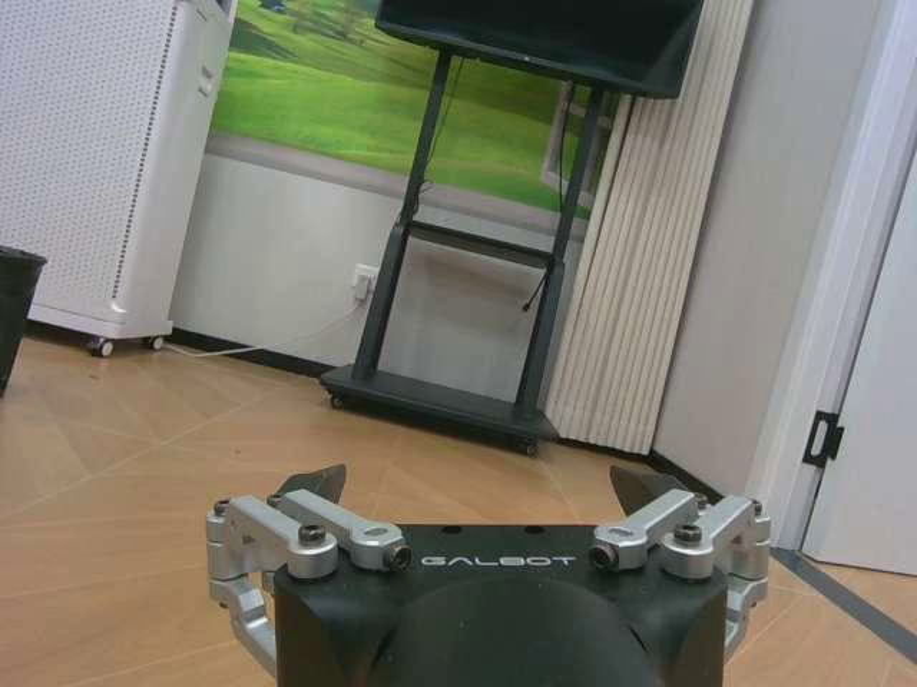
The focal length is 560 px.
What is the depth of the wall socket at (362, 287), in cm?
205.8
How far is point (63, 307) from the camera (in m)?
1.510
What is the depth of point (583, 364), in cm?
187.5
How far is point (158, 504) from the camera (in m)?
0.754
